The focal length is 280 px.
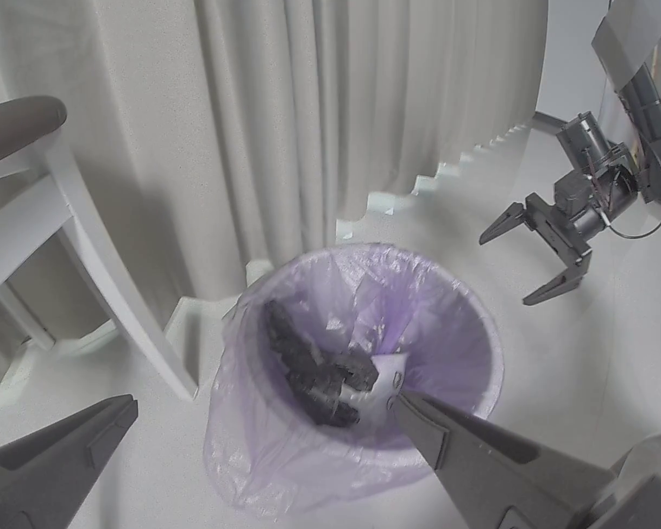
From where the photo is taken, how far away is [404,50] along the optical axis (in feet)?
2.021

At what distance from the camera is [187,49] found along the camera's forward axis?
0.855ft

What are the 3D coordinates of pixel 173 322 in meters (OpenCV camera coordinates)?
(-0.311, 0.121, 0.503)

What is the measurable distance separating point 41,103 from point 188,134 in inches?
9.29

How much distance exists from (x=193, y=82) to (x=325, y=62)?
0.714ft

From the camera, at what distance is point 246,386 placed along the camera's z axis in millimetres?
202

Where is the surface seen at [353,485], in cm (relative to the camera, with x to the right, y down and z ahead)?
(2.3, 14.4, 16.0)

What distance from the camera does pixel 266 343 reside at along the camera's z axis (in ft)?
0.803

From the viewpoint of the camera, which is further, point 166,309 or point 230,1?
point 166,309

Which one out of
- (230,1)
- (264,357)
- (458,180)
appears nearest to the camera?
(264,357)

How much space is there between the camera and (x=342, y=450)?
0.560 feet

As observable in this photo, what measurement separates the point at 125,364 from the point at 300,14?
0.655 meters

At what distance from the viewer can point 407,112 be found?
71.5 centimetres

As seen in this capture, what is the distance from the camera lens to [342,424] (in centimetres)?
28.0

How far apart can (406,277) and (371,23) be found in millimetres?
532

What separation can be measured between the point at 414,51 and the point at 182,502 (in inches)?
39.79

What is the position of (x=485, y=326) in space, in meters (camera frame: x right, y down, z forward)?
(0.148, 0.057, 0.257)

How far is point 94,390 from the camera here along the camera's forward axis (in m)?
0.363

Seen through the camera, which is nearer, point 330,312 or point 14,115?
point 14,115

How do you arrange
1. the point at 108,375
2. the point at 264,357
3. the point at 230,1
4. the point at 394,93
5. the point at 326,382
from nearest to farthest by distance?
1. the point at 264,357
2. the point at 326,382
3. the point at 230,1
4. the point at 108,375
5. the point at 394,93

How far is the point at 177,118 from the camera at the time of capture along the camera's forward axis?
31.1 cm

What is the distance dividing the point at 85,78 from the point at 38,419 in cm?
57.5

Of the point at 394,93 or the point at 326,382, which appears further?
the point at 394,93
